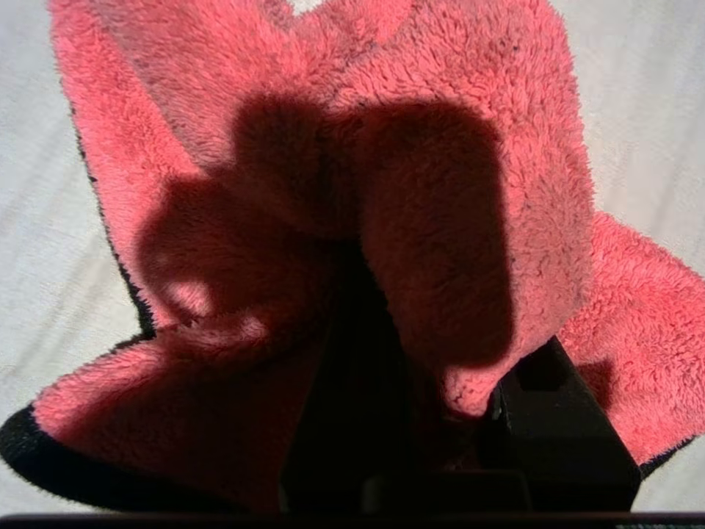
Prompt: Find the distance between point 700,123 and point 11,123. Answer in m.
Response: 0.201

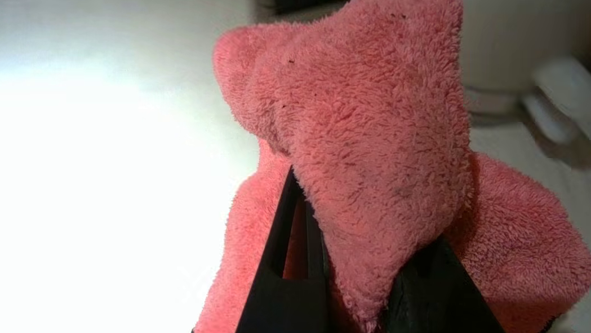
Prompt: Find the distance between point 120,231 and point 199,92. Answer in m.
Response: 0.150

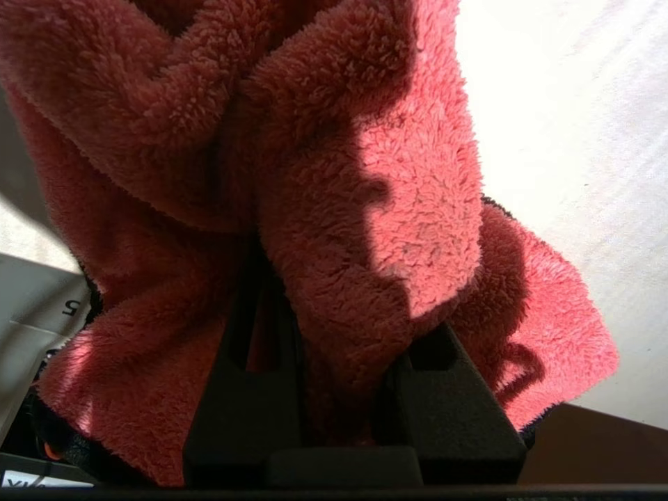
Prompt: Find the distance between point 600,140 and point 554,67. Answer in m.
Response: 0.031

